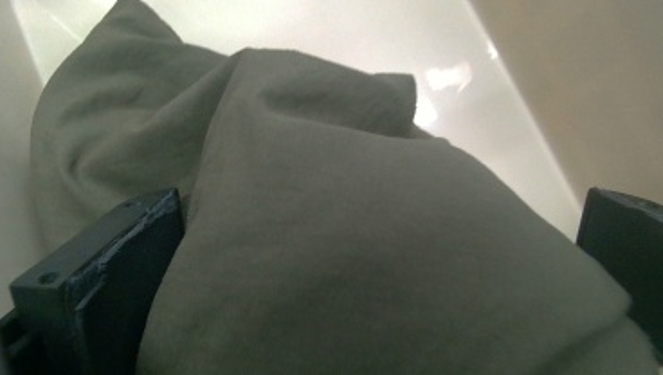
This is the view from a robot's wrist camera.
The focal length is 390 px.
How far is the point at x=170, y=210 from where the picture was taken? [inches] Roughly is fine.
Maybe 3 in.

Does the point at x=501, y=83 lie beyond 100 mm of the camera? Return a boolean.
True

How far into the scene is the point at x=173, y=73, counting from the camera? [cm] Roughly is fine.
That's 12 cm.

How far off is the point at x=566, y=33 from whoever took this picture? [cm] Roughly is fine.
That's 13 cm.

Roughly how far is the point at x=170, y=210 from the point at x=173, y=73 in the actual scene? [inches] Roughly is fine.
It comes to 2 in.

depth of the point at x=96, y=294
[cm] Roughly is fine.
The depth is 6 cm.

